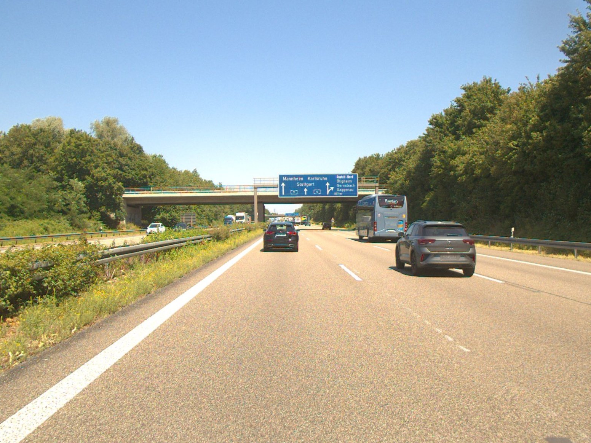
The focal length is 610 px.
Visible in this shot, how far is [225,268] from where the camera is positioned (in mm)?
19438

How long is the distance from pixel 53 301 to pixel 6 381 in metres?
5.11

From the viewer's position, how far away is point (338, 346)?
765 cm

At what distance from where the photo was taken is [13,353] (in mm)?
7181

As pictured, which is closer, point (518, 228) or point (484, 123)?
point (518, 228)

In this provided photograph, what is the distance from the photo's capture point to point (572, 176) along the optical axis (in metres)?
37.7

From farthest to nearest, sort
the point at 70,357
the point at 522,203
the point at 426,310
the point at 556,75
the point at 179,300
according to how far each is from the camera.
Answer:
the point at 522,203
the point at 556,75
the point at 179,300
the point at 426,310
the point at 70,357

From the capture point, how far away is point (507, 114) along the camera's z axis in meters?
49.9

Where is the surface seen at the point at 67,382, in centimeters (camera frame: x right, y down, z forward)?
(-216, 145, 586)

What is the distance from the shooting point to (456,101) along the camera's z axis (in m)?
68.3

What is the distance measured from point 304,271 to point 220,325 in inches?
401

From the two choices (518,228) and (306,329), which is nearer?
(306,329)

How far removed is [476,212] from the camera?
57049 mm

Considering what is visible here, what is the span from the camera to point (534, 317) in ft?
32.8

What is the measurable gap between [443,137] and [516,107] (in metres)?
17.9

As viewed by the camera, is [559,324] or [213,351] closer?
[213,351]

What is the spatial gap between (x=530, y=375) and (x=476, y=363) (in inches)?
24.6

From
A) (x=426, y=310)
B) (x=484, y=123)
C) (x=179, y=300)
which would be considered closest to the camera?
(x=426, y=310)

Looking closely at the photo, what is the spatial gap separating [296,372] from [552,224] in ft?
122

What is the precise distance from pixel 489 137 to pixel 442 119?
23816mm

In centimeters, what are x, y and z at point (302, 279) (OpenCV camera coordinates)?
(20, 146, 1611)

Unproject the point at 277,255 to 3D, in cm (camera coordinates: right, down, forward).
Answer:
(-79, 145, 2716)

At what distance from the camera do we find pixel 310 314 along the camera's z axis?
33.7ft
